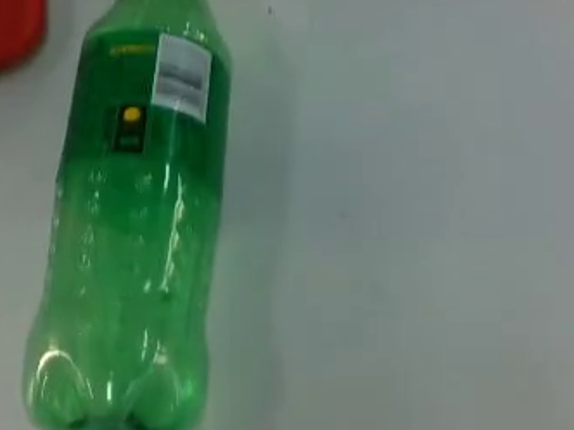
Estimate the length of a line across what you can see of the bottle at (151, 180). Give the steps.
Physical span ≈ 6.0 cm
Endpoints: (59, 173), (221, 186)
Apparent span = √((221 − 59)² + (186 − 173)²) = 163 px
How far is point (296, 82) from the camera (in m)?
0.467
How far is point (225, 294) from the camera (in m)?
0.416
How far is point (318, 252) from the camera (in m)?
0.425
